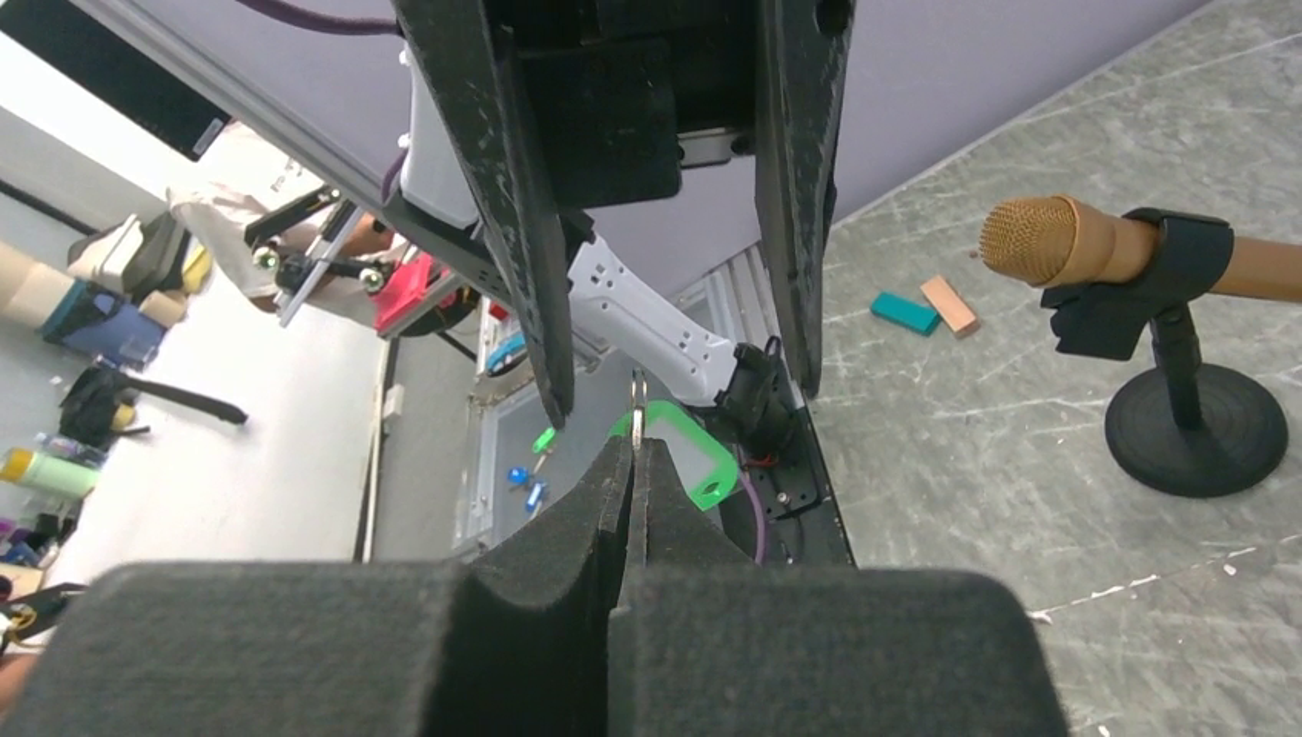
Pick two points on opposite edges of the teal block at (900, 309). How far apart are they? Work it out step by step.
True size: about 7.7 cm
Edges: (874, 299), (937, 325)
Size in pixels = sqrt((937 - 874)^2 + (325 - 299)^2) = 68 px
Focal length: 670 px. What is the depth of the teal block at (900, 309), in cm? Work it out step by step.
Distance from the camera = focal length * true size / size in pixels = 670 * 7.7 / 68 = 75.9 cm
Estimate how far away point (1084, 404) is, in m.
0.571
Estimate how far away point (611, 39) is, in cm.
16.6
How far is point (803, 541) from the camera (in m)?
0.666
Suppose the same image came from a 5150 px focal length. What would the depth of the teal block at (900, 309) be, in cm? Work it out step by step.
Distance from the camera = focal length * true size / size in pixels = 5150 * 7.7 / 68 = 583.2 cm
